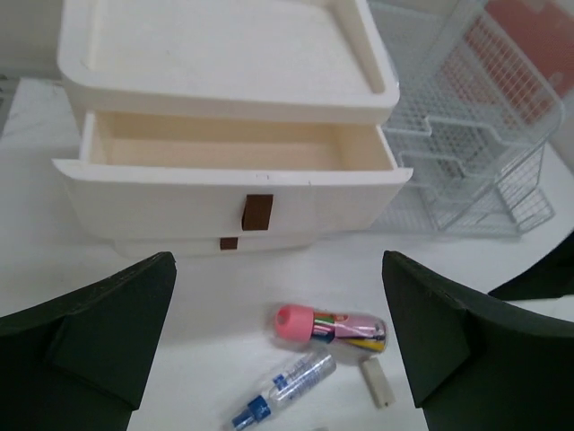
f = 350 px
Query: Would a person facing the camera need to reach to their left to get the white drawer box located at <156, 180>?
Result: no
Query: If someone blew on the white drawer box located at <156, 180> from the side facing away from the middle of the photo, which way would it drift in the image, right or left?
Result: right
